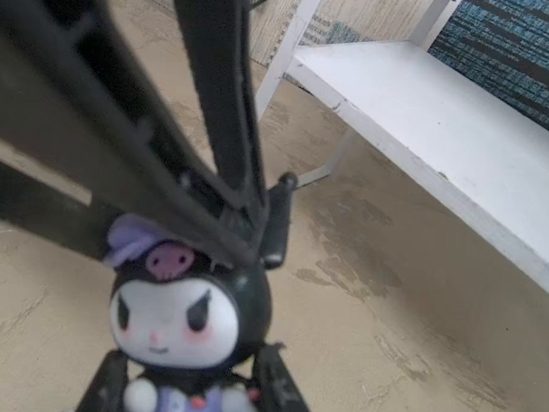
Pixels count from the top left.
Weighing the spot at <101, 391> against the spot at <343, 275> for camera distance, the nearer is the spot at <101, 391>.
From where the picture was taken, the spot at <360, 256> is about 0.432 m away.
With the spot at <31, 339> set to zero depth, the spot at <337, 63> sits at 0.052 m.
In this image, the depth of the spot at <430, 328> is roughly 0.411 m.
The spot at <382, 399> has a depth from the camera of 0.336 m.
